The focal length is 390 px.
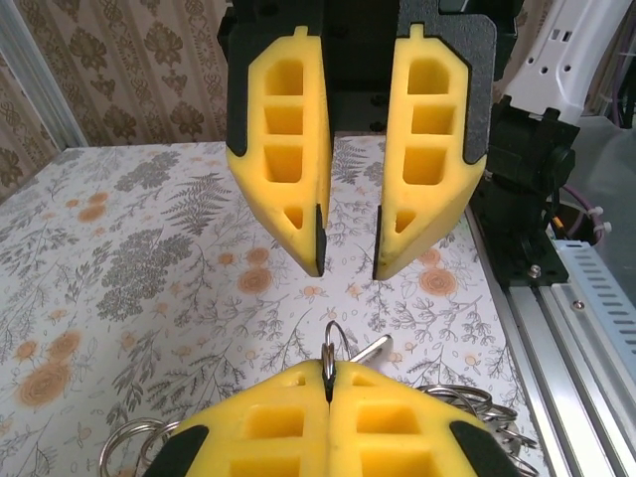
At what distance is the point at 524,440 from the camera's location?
0.289 metres

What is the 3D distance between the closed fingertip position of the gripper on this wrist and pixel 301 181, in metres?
0.051

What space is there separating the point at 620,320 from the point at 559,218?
15.9 centimetres

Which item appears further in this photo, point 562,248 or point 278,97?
point 562,248

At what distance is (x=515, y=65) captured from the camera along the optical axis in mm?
626

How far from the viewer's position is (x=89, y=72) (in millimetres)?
703

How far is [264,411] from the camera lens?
7.1cm

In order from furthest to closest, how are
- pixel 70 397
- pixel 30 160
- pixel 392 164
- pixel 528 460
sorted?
1. pixel 30 160
2. pixel 70 397
3. pixel 528 460
4. pixel 392 164

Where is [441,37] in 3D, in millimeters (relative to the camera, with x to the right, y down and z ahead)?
(32, -54, 102)

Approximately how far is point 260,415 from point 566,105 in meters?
0.387

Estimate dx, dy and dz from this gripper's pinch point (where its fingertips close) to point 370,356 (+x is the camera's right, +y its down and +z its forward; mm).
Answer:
(43, 73, 262)

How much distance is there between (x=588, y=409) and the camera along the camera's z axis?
30.5 cm

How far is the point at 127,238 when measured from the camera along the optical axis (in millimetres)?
517

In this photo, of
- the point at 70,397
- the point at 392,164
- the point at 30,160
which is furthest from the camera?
the point at 30,160

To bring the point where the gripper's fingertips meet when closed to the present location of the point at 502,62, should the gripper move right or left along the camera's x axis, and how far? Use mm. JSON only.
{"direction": "right", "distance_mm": 61}

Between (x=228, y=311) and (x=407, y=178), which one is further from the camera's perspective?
(x=228, y=311)

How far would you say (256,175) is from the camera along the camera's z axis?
0.343 feet

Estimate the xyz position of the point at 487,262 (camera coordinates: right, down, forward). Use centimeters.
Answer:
(18.7, 2.7, 43.5)

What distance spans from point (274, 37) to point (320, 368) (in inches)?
3.54

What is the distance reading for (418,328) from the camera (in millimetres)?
374

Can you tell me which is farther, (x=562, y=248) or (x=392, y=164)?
(x=562, y=248)

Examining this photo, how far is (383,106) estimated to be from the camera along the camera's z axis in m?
0.152

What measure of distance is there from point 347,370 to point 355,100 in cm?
10.6

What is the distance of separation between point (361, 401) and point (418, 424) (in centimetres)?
1.1

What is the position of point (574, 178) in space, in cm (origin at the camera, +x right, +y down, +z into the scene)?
(35.4, -8.5, 53.5)

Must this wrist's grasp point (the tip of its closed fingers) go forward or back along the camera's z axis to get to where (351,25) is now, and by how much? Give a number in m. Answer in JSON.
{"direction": "forward", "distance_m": 0.029}

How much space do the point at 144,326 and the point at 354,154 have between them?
0.404 meters
